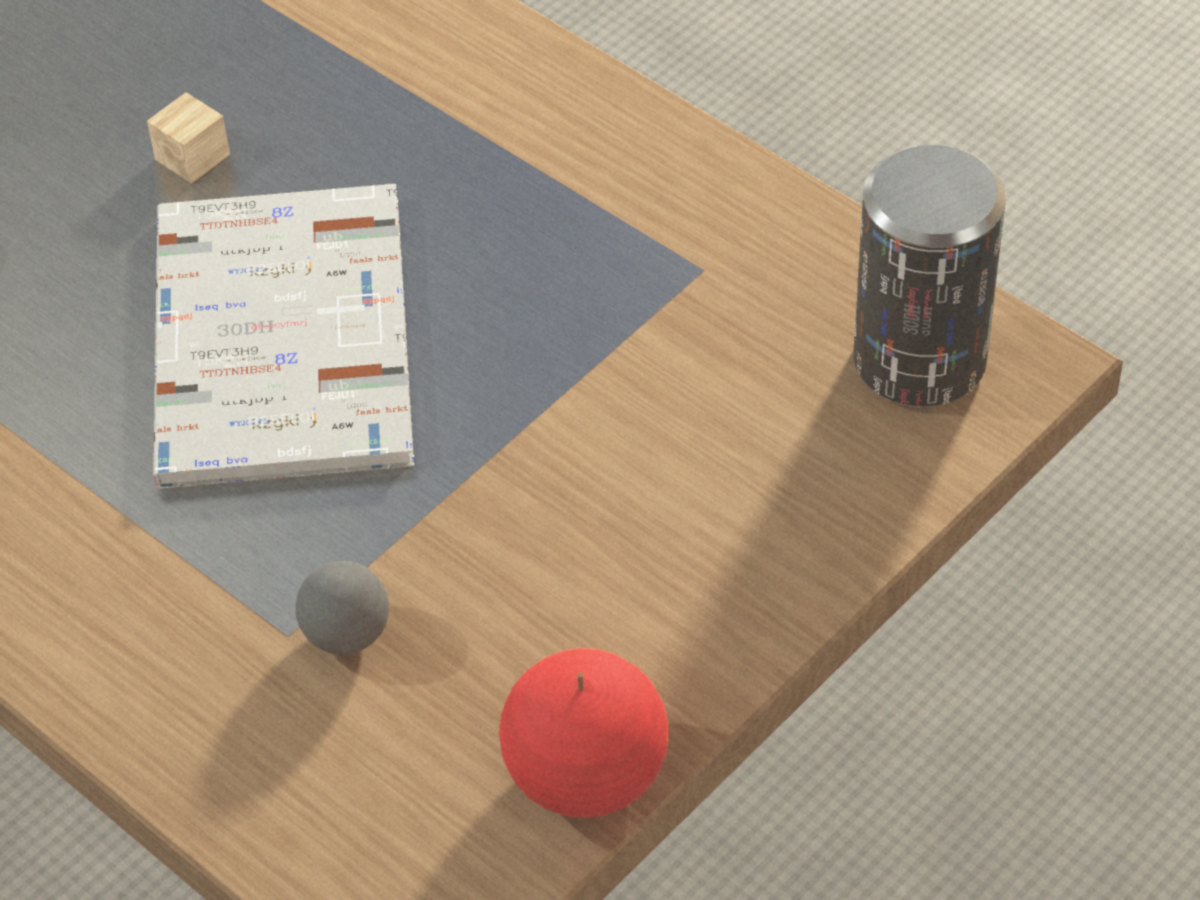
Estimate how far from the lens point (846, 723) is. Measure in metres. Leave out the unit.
2.17
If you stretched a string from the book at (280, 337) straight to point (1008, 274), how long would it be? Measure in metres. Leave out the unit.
1.18
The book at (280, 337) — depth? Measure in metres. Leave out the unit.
1.40
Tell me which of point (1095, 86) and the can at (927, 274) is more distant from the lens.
point (1095, 86)
